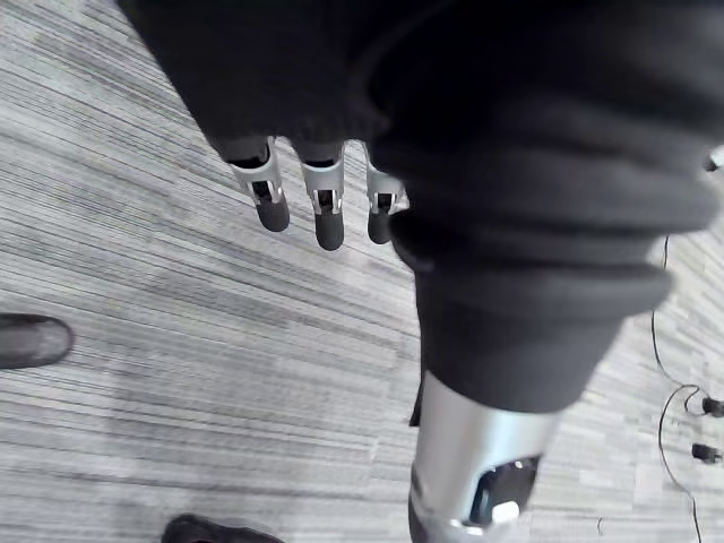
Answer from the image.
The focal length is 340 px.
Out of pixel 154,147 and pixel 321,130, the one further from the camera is pixel 154,147.
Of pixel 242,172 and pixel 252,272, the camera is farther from pixel 252,272.
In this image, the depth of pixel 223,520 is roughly 53.1 cm.
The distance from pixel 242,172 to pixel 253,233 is 45.7 cm.
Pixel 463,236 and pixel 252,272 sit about 54.6 cm from each other.
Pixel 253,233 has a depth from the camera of 57.0 cm.
